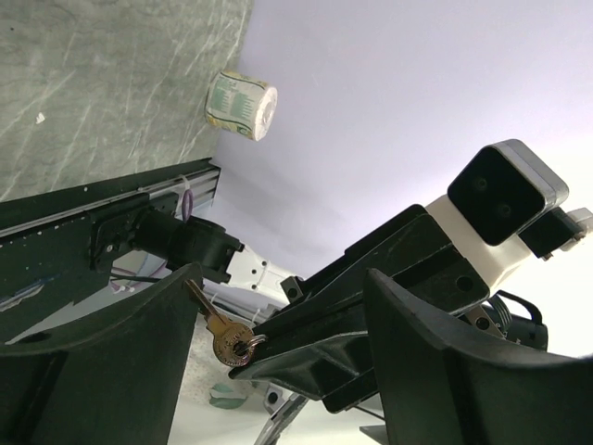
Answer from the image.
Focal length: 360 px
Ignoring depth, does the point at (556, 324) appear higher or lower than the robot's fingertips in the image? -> In the image, the point at (556, 324) appears lower than the robot's fingertips.
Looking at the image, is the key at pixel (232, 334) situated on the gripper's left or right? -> Going by the photo, left.
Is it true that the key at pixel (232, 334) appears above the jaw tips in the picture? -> No.
